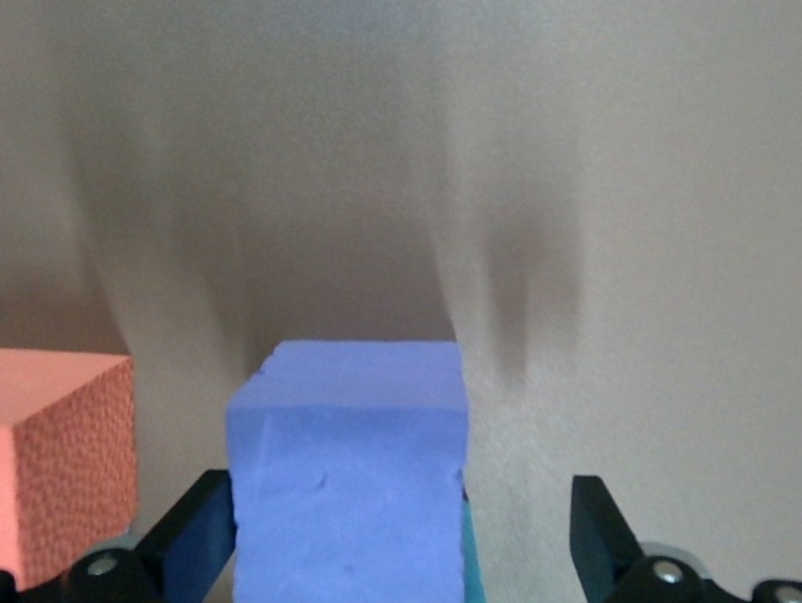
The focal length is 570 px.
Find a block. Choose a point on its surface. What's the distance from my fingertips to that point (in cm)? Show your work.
Where the fingertips would meet: pixel (405, 504), depth: about 16.4 cm
Block: pixel (345, 430), depth: about 12.9 cm
Ahead = object depth - fingertip depth = 12.9 - 16.4 = -3.5 cm
Right of the fingertips: about -1.1 cm
Down from the fingertips: about -3.0 cm
Straight-line distance = sqrt(ahead^2 + right^2 + down^2) = sqrt((-3.5)^2 + (-1.1)^2 + (-3.0)^2) = 4.7 cm
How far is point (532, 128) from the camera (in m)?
0.182
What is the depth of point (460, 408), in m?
0.132
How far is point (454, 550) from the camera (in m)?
0.136
